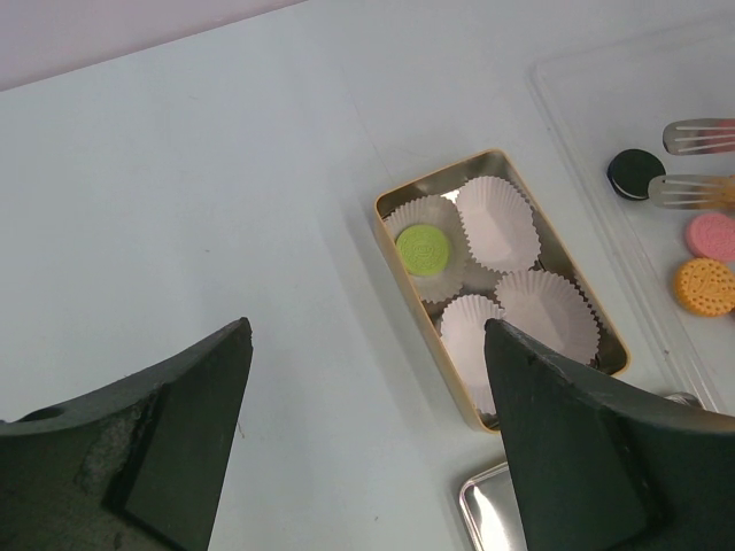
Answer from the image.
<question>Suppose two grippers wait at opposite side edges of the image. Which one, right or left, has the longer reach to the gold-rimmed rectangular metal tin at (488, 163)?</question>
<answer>left</answer>
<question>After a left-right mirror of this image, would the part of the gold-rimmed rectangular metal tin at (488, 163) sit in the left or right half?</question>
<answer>left</answer>
